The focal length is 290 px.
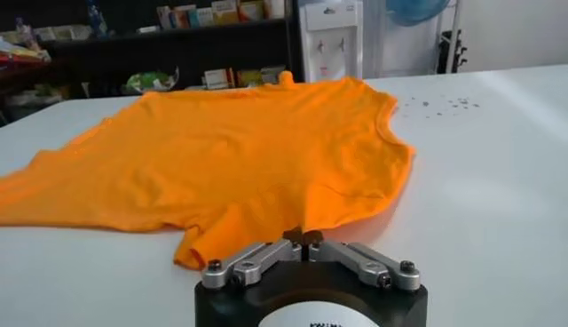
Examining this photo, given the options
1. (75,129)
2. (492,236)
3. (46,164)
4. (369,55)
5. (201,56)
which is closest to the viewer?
(492,236)

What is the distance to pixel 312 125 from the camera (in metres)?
0.440

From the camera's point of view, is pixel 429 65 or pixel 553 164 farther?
pixel 429 65

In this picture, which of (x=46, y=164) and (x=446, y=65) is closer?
(x=46, y=164)

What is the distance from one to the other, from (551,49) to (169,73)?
2346 mm

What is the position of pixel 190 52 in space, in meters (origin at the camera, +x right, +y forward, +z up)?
(-0.643, 1.918, 0.740)

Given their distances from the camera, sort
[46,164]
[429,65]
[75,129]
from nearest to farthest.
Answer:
[46,164] → [75,129] → [429,65]

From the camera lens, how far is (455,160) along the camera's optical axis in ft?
1.063

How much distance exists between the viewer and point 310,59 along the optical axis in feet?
4.897

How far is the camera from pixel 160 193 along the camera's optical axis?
33.3 centimetres

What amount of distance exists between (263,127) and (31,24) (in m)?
2.455

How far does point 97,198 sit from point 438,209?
0.374 metres

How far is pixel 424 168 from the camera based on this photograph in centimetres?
31.9

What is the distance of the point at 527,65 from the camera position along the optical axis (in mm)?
1697

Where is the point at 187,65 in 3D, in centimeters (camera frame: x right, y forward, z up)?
(-67.6, 196.5, 67.4)

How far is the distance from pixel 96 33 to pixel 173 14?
491 mm

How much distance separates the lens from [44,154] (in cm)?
45.8

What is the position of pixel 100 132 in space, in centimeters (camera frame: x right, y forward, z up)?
(-34.0, 52.6, 5.8)

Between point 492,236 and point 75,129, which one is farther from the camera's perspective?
point 75,129

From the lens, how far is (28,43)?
5.339ft

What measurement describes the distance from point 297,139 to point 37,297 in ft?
1.031

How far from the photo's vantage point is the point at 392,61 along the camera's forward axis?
176.1 cm

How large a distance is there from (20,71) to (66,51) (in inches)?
27.01
